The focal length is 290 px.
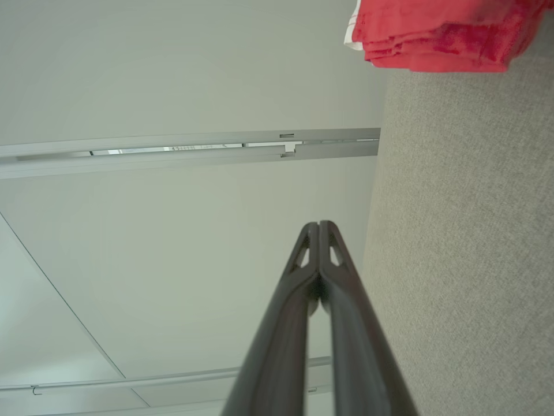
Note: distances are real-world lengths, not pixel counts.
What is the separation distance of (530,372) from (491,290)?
0.149 ft

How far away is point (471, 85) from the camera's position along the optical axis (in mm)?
168

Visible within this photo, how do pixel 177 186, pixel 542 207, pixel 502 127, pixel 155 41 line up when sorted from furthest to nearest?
pixel 177 186
pixel 155 41
pixel 502 127
pixel 542 207

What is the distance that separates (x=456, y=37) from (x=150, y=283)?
2.486ft

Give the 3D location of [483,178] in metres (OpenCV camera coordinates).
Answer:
(0.127, -0.018, 0.161)

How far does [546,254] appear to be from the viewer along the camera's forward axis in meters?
0.12

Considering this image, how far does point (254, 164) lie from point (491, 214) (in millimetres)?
456

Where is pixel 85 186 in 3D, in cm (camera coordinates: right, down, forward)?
(-37.7, -4.2, 60.2)

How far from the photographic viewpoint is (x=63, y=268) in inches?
27.72

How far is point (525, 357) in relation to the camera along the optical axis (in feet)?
0.45

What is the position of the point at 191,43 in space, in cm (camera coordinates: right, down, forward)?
(-13.8, -27.0, 47.9)

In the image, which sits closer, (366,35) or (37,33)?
(366,35)

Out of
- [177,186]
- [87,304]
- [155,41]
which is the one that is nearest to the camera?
[155,41]

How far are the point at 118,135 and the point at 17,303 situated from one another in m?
0.64

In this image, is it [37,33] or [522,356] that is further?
[37,33]

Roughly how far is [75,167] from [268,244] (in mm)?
402

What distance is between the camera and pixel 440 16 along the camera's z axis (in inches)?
3.66

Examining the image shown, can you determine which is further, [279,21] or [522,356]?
[279,21]

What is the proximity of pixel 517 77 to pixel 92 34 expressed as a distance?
1.910 feet

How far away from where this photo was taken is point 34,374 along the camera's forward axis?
99.3 centimetres

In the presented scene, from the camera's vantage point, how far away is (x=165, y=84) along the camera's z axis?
50.6 centimetres

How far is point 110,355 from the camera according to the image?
876 mm

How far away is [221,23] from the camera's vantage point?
493 millimetres
